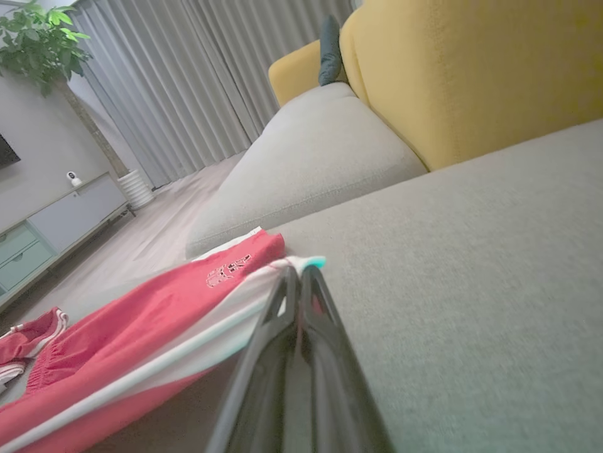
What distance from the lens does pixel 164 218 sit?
8.270 feet

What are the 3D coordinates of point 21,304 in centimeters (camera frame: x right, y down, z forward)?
(-198.1, 54.8, 206.3)

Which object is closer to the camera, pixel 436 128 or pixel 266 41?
pixel 436 128

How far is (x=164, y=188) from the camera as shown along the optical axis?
12.846 feet

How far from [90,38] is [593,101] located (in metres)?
4.422

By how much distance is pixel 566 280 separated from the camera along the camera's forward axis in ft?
0.616

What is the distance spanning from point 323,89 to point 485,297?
7.311ft

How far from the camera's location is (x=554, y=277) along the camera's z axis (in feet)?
0.634

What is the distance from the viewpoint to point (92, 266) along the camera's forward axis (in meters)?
2.167

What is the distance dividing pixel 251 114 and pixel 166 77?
100.8 centimetres

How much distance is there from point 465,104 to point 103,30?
13.747 feet

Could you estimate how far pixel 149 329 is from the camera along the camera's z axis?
26.2 cm

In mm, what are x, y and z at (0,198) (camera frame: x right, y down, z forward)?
(-2284, -217, 2262)

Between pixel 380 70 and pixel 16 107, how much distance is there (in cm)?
324.6

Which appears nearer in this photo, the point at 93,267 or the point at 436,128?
the point at 436,128

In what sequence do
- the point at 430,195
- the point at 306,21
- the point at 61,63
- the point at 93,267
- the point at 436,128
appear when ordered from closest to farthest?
the point at 430,195 < the point at 436,128 < the point at 93,267 < the point at 61,63 < the point at 306,21

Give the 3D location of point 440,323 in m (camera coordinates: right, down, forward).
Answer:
(0.090, 0.063, 0.197)

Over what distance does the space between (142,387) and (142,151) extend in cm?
433.9

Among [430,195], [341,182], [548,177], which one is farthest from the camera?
[341,182]

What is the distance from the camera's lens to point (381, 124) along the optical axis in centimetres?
88.4

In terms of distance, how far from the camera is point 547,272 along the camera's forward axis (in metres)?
0.199

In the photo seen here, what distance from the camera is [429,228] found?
288 mm

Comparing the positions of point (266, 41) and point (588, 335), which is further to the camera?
point (266, 41)
